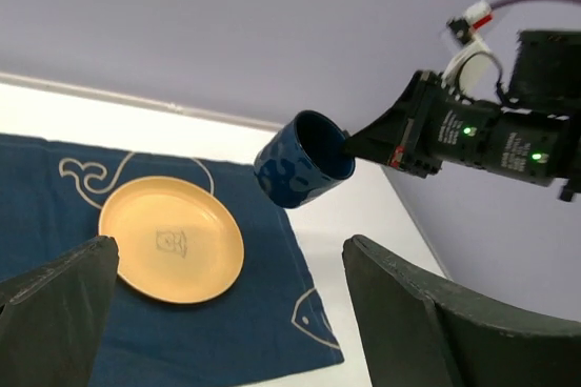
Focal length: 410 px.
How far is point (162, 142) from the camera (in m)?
0.683
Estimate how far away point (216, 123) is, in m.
0.786
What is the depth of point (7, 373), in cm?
8.3
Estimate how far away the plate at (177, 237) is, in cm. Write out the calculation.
True span ≈ 19.4 cm
Opposite edges: (144, 178), (202, 301)
Span in the image = √((202 − 144)² + (301 − 178)²) = 136 px
Distance from the camera = focal length × true span ÷ span in the image = 410 × 19.4 ÷ 136 = 58.5 cm
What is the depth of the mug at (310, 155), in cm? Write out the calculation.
True span ≈ 11.3 cm
Opposite edges: (267, 195), (340, 130)
Span in the image = √((340 − 267)² + (195 − 130)²) = 98 px
Distance from the camera = focal length × true span ÷ span in the image = 410 × 11.3 ÷ 98 = 47.3 cm
